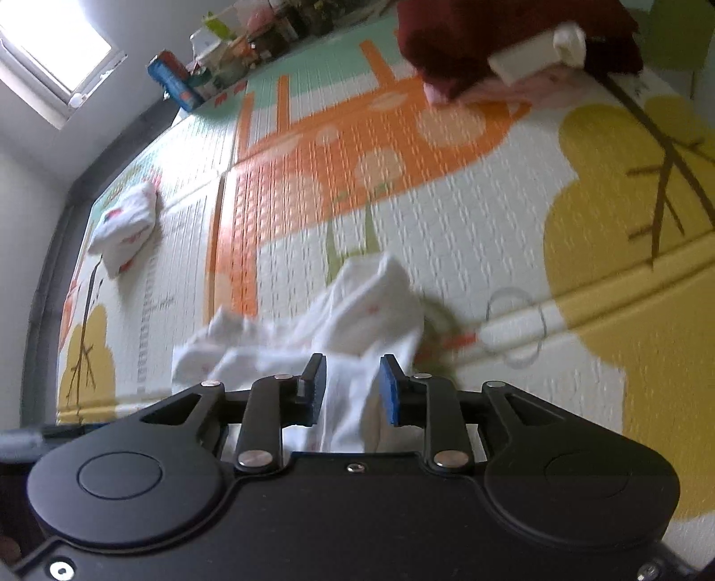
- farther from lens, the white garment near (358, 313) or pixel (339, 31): pixel (339, 31)
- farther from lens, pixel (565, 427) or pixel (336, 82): pixel (336, 82)
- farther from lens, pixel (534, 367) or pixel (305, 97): pixel (305, 97)
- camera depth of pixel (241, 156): 42 centimetres
